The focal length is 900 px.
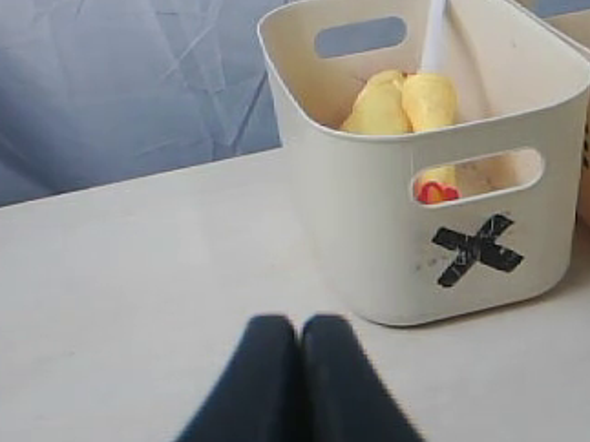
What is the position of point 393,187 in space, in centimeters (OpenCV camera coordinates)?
(5.5, -1.9, 50.3)

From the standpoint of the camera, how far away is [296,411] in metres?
0.095

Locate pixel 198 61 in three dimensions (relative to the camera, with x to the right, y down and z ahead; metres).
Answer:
(-0.098, -0.161, 0.894)

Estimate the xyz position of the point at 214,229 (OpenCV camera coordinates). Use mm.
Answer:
(-62, 6, 696)

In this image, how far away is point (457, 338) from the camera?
0.565 m

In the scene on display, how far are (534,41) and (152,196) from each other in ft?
1.091

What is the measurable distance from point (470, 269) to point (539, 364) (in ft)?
0.219

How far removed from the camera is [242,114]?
36.93 inches

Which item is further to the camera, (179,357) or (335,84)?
(335,84)

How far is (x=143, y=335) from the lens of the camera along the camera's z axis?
598 mm

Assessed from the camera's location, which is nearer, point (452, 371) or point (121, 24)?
point (452, 371)

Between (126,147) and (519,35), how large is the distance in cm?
47.6

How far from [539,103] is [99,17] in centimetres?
45.2

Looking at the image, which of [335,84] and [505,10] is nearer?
[505,10]

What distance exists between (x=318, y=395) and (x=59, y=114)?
0.880 m

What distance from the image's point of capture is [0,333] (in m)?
0.618

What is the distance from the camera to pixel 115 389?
1.832 feet

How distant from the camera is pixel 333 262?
0.580 metres

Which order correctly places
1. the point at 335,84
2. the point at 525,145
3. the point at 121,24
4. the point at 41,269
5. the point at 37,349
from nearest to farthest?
the point at 525,145 → the point at 37,349 → the point at 41,269 → the point at 335,84 → the point at 121,24

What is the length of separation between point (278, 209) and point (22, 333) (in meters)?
0.212

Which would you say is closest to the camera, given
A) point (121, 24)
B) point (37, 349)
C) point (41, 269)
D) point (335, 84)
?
point (37, 349)

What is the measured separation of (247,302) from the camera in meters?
0.616

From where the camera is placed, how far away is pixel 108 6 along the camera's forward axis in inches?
33.39
